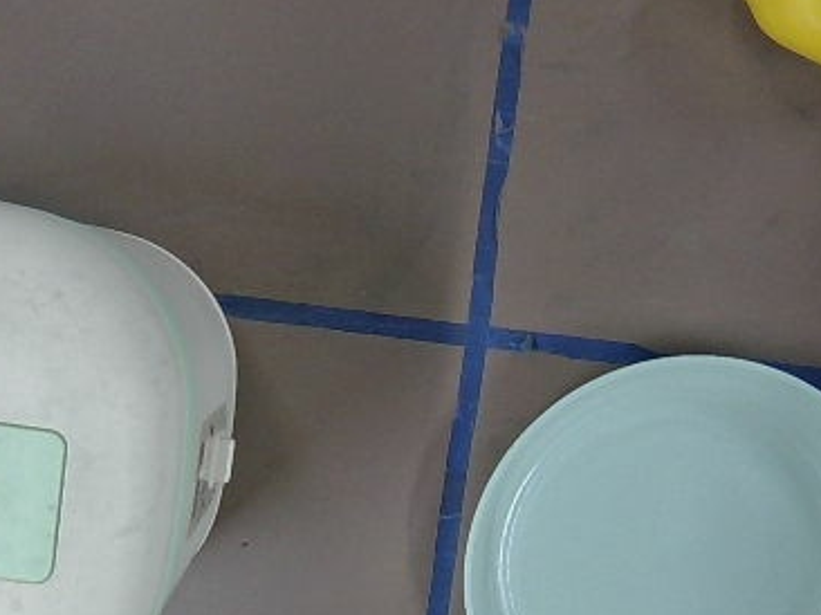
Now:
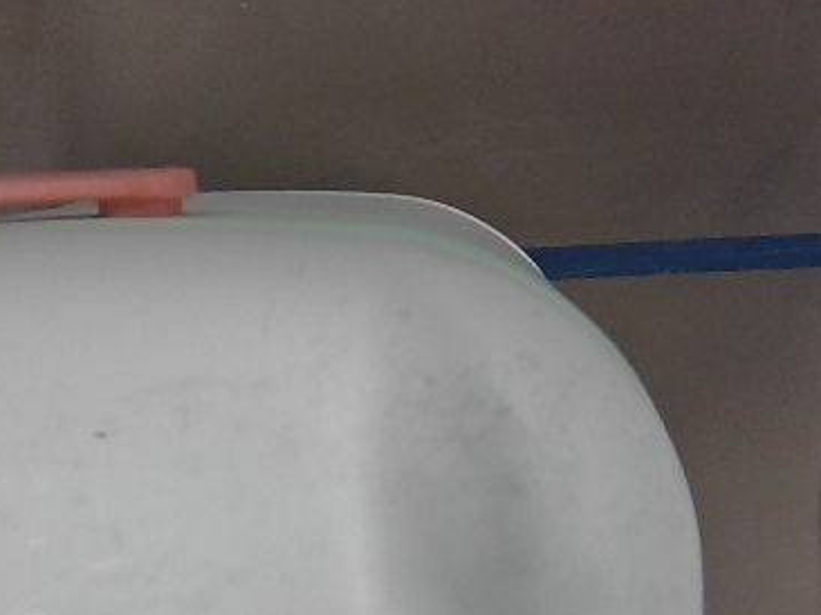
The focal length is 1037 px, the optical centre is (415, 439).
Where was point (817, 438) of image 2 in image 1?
[411, 459]
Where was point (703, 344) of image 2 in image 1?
[339, 380]
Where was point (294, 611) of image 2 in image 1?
out of view
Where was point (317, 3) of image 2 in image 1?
[111, 111]
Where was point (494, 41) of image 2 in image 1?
[223, 156]
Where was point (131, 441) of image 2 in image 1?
out of view
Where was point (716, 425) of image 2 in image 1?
[343, 438]
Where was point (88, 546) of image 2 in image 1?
out of view
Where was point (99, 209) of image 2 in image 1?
out of view
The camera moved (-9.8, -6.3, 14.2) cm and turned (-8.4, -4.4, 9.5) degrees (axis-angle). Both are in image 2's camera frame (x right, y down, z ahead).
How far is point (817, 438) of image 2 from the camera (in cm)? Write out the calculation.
In image 1: (411, 459)
Lens distortion: small
With the camera's turn undone = (411, 459) rotated by (8.4, 4.4, -9.5) degrees = (482, 300)
Disparity in x = 482 − 817 = -335 px
Pixels from centre = 482 − 415 = 67 px
Depth = (focal length × move right − pixels from centre × move ahead) ÷ disparity = (1037 × (-9.8) − 67 × 14.2) ÷ (-335) = (-10162.6 − 951.4) ÷ (-335) = -11114 ÷ (-335) = 33.2 cm
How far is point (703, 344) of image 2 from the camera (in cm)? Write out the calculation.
In image 1: (339, 380)
Lens distortion: small
With the camera's turn undone = (339, 380) rotated by (8.4, 4.4, -9.5) degrees = (396, 233)
Disparity in x = 396 − 703 = -307 px
Pixels from centre = 396 − 415 = -19 px
Depth = (focal length × move right − pixels from centre × move ahead) ÷ disparity = (1037 × (-9.8) − (-19) × 14.2) ÷ (-307) = (-10162.6 − (-269.8)) ÷ (-307) = -9892.8 ÷ (-307) = 32.2 cm
